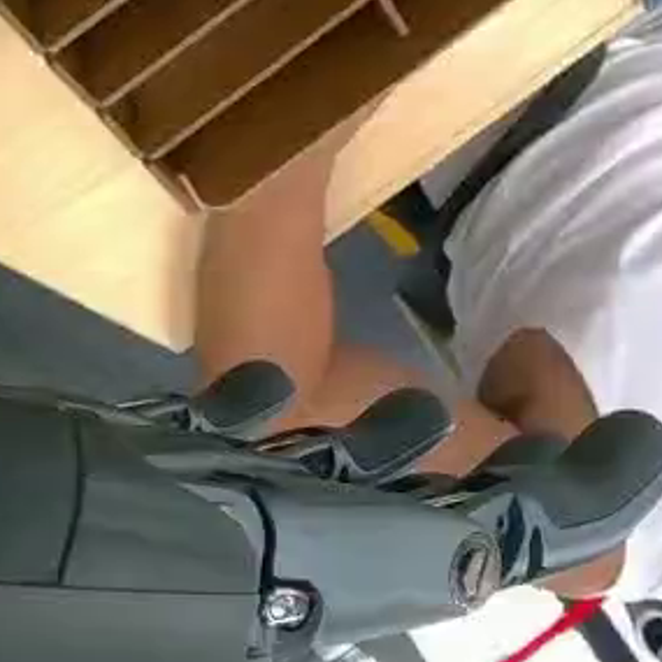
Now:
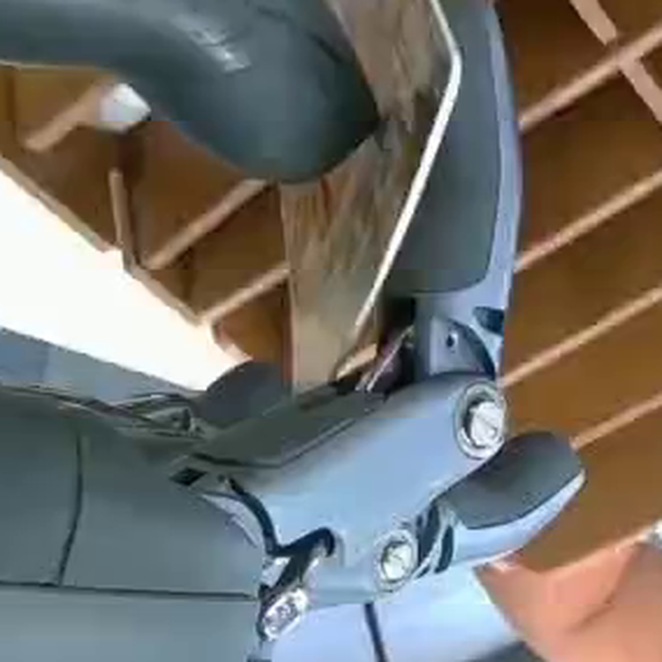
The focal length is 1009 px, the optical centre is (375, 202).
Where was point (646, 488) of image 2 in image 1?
[286, 126]
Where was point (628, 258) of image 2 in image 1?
out of view
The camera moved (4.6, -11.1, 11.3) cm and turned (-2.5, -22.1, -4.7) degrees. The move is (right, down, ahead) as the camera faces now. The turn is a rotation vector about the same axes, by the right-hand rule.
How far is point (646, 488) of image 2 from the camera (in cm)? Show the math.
Same point in image 1: (286, 126)
Lens distortion: small
Corrected for the turn = (286, 126) rotated by (2.5, 22.1, 4.7) degrees = (694, 86)
Parallax in y = 86 - 488 = -402 px
Pixels from centre = 86 - 202 = -116 px
Depth = (focal length · move down - pixels from centre · move ahead) / parallax = (1009 · (-11.1) - (-116) · 11.3) / (-402) = (-11199.9 - (-1310.8)) / (-402) = -9889.1 / (-402) = 24.6 cm
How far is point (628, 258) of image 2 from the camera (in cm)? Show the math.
Same point in image 1: out of view, so can't triangulate
Estimated depth ≈ 21.3 cm
